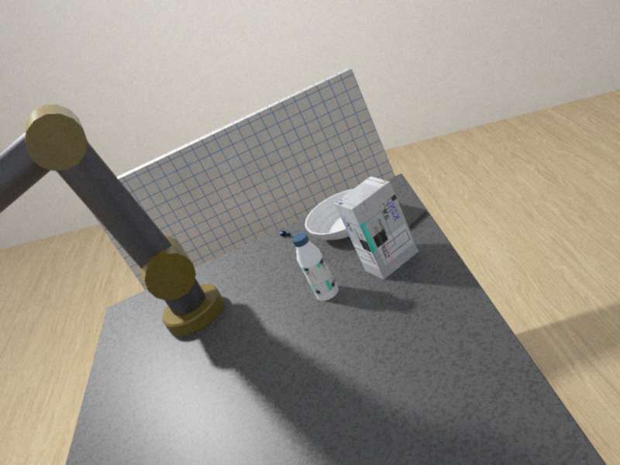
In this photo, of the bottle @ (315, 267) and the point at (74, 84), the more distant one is the point at (74, 84).
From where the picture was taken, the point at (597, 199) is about 2.68 meters away.
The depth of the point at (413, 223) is 1.36 meters.
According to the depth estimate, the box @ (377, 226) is 1.21 meters from the camera.
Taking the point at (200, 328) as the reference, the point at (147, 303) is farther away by 0.21 meters.
